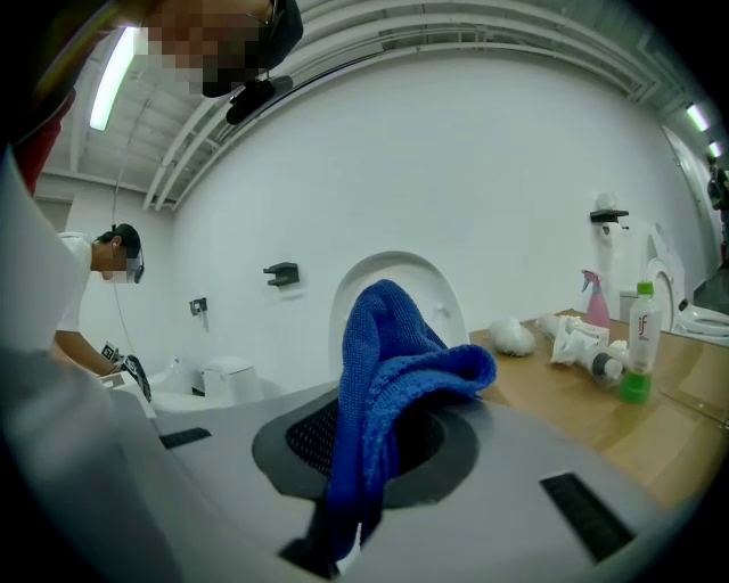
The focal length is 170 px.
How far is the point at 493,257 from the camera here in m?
0.650

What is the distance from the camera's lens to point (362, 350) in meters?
0.086

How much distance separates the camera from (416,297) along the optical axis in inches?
17.72

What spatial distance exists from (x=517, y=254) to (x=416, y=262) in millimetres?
569

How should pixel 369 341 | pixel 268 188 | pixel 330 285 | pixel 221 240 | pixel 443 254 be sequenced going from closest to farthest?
pixel 369 341 → pixel 443 254 → pixel 330 285 → pixel 268 188 → pixel 221 240

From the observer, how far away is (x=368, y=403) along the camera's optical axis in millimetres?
74

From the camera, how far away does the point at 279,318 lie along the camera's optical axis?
0.986 metres

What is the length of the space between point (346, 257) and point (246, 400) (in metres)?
0.974

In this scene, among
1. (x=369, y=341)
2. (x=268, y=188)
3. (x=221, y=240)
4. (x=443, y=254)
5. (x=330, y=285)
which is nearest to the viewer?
(x=369, y=341)

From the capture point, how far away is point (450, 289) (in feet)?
1.263

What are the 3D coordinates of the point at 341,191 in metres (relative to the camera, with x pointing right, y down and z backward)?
(-0.143, -0.556, -0.855)

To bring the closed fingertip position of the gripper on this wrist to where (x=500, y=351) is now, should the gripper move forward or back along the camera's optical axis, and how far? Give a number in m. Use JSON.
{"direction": "forward", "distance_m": 0.326}

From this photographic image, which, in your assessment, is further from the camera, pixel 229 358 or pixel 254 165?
pixel 254 165

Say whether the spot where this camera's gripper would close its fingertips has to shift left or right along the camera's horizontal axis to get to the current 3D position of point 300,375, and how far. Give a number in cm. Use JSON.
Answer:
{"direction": "left", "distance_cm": 39.9}

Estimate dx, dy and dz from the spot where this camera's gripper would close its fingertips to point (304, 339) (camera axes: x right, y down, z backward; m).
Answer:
(-0.349, 0.209, -0.823)

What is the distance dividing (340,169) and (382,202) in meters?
0.357

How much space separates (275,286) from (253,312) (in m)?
0.284

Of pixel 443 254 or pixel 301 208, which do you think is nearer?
pixel 443 254

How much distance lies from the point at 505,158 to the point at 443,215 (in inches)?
19.45

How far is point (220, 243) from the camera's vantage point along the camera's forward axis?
1.207 metres

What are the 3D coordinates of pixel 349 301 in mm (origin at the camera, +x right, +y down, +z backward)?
(-56, 23, -527)

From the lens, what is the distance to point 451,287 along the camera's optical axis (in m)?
0.381

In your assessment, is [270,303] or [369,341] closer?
[369,341]

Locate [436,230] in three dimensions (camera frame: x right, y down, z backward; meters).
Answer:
(0.312, -0.285, -0.721)

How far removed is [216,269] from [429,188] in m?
1.713

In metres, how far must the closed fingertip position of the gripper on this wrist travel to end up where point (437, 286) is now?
0.371

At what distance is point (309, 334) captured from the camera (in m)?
0.920
